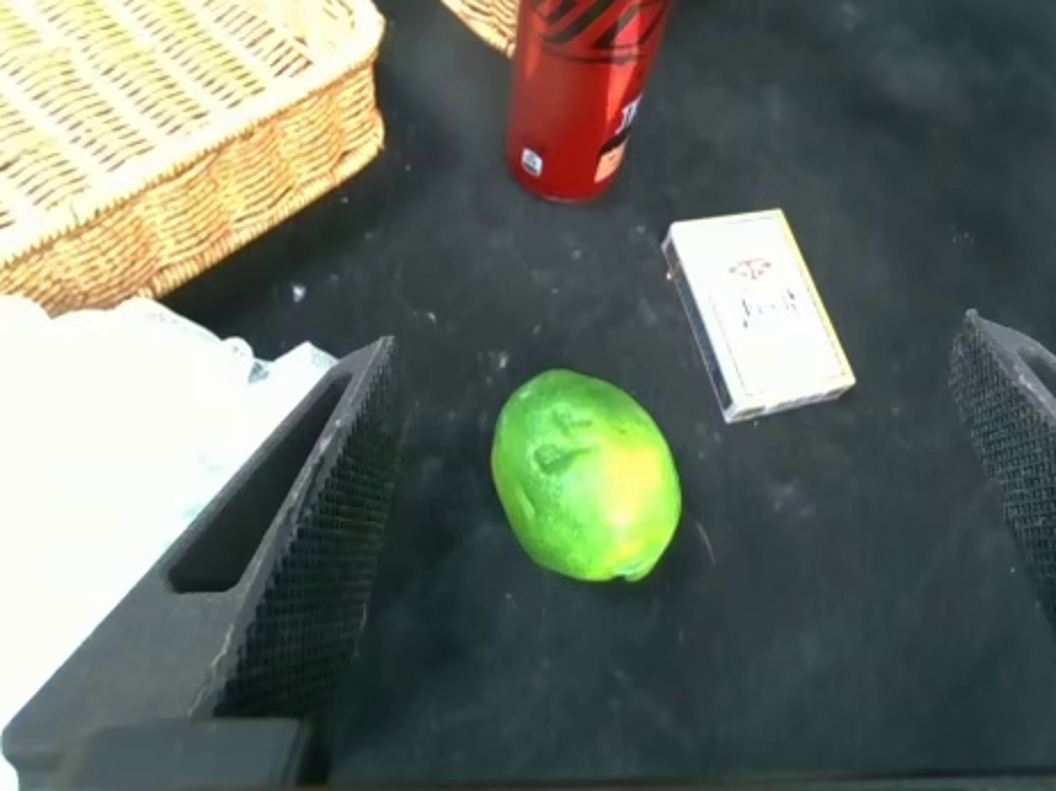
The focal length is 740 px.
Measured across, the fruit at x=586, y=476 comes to six centimetres.
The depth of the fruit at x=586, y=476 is twenty-five centimetres.
